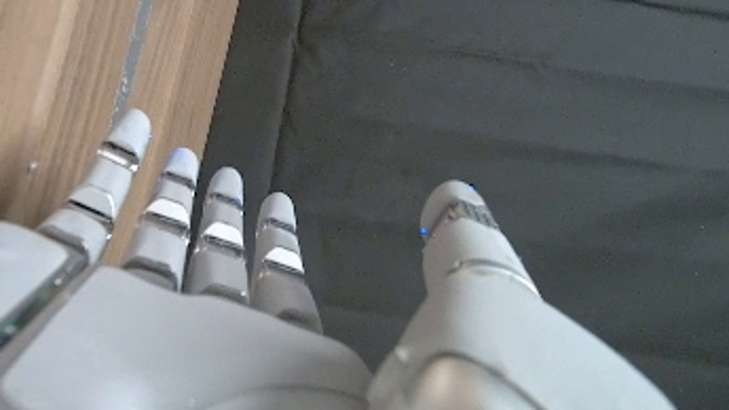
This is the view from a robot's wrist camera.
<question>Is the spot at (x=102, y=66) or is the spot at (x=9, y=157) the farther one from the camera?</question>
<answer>The spot at (x=102, y=66).</answer>
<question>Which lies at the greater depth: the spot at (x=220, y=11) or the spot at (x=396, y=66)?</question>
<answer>The spot at (x=396, y=66).</answer>
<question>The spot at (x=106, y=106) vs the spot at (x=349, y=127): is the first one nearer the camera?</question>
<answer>Yes.</answer>
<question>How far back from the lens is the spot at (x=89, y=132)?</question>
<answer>22.5 cm.</answer>
